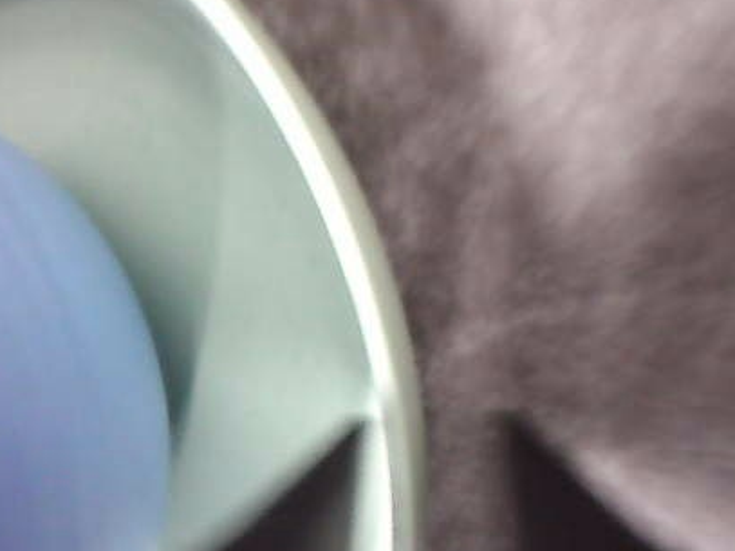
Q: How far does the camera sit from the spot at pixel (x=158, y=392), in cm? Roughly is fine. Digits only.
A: 14
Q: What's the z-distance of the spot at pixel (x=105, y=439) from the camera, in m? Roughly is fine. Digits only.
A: 0.12
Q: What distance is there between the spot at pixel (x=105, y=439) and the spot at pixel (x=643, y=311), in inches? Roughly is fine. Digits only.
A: 3
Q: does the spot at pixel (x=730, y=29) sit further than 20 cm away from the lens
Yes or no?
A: No
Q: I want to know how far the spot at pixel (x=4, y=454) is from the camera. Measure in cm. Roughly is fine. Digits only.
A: 11
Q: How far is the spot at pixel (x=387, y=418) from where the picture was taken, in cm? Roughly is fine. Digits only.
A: 12
